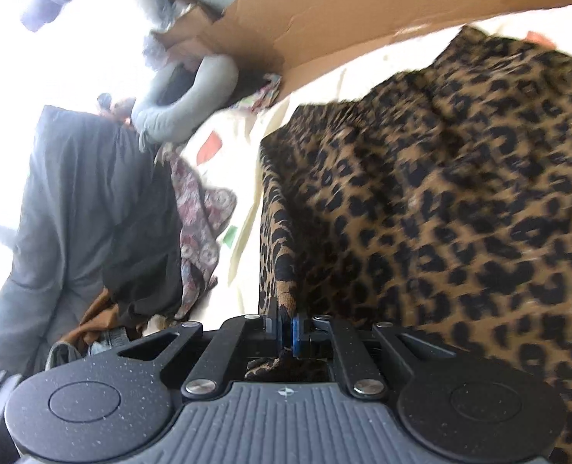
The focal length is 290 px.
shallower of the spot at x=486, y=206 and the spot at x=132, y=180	the spot at x=486, y=206
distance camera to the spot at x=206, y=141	54.3 centimeters
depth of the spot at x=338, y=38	46.1 centimeters
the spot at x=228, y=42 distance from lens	57.1 centimeters
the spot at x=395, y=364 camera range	6.8 centimeters
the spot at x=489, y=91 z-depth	17.3 centimeters
